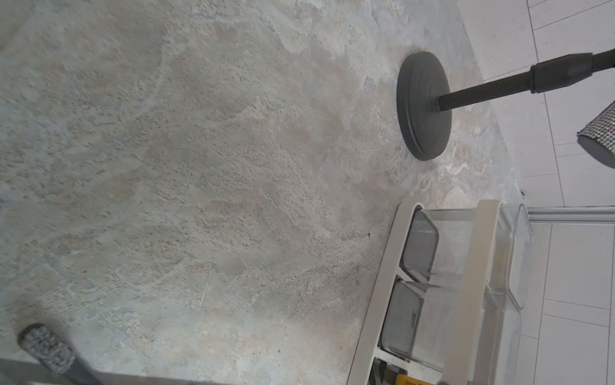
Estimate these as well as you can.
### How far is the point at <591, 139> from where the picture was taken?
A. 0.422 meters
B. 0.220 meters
B

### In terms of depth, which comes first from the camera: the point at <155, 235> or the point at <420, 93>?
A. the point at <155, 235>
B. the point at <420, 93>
A

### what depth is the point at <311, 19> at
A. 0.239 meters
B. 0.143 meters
A

